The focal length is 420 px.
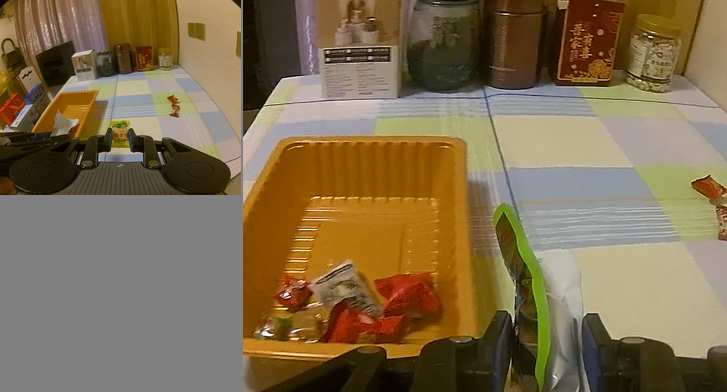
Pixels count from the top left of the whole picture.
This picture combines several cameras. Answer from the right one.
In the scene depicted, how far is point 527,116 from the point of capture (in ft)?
2.131

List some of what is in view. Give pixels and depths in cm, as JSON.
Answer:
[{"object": "orange tray", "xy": [279, 179], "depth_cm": 40.5}, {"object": "glossy ribbed plastic tray", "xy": [251, 258], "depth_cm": 32.9}, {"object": "green-edged pouch", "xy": [538, 314], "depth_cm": 12.3}]

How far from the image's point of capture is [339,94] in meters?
0.659

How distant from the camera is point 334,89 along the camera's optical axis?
0.654 m

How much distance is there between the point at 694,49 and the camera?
0.813m

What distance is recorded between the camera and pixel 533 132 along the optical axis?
24.08 inches

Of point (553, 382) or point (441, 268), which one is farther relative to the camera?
point (441, 268)

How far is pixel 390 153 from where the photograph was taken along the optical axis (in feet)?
1.485

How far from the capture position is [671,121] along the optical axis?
662 millimetres

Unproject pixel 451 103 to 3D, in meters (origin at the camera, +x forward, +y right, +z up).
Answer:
(0.675, -0.057, 0.150)

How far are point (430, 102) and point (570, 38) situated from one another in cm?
26.5

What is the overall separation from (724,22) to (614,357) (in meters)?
0.844

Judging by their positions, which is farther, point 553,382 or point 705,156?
point 705,156

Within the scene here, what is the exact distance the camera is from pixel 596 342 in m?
0.104

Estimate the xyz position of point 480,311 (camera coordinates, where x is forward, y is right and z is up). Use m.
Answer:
(0.356, -0.005, -0.100)

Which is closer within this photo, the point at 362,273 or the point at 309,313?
the point at 309,313

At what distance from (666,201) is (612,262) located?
13.8 centimetres

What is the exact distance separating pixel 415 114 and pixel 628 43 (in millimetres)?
471
